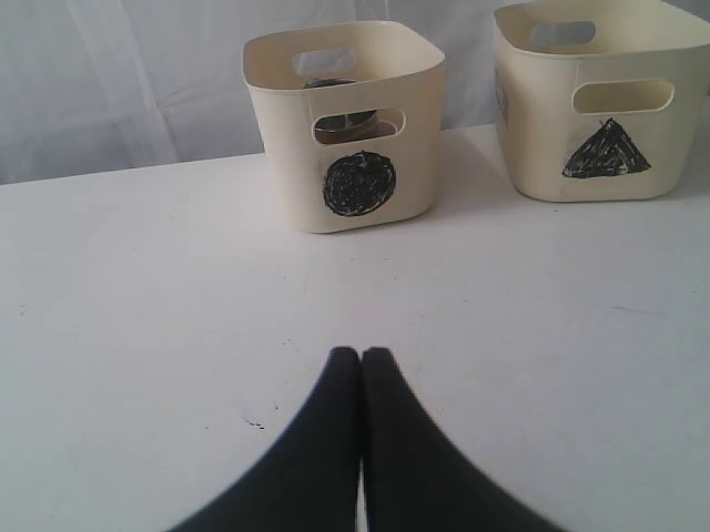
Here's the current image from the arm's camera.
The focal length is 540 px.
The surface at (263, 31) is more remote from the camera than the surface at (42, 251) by 6.1 inches.
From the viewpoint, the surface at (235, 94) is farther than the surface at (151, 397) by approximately 14.9 inches.
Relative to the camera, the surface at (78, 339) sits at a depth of 16.8 inches.
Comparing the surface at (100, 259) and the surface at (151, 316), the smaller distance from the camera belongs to the surface at (151, 316).
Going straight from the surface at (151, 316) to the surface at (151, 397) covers 3.7 inches.
